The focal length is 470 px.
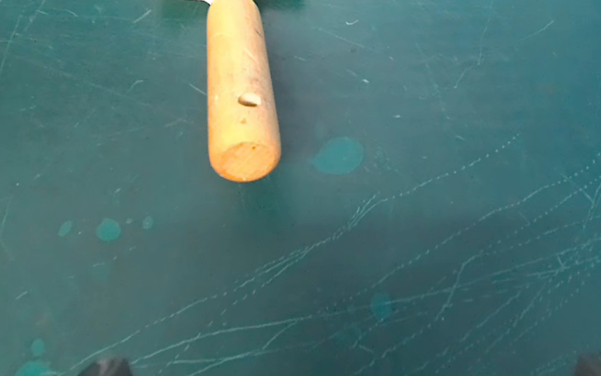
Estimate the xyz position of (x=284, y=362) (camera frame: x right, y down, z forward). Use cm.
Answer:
(-0.4, 5.2, 16.2)

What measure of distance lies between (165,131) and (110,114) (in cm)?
2.5

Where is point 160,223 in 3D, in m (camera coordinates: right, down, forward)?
(-0.051, 0.011, 0.184)

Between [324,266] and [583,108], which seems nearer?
[324,266]

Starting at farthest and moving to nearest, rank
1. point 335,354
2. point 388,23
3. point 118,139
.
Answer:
1. point 388,23
2. point 118,139
3. point 335,354

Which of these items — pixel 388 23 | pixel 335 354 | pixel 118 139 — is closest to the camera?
pixel 335 354

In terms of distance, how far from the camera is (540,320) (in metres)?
0.165

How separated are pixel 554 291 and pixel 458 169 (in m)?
0.054

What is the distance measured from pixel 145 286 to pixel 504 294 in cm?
12.7

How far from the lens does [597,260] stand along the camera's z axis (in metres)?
0.174

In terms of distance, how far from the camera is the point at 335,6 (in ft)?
0.758

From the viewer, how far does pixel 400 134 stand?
19.8cm

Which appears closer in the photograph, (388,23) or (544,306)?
(544,306)

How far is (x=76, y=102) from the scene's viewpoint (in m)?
0.209

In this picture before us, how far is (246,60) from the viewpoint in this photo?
191 millimetres

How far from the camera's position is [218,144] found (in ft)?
0.553

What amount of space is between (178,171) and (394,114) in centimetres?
9.3

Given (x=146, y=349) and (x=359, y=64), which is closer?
(x=146, y=349)

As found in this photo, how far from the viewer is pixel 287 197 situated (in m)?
0.186

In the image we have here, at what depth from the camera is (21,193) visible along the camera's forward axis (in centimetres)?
19.1

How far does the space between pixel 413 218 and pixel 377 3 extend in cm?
11.2

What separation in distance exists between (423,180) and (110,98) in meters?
0.137

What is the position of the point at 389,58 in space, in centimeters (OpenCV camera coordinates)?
(4.3, -5.8, 21.6)
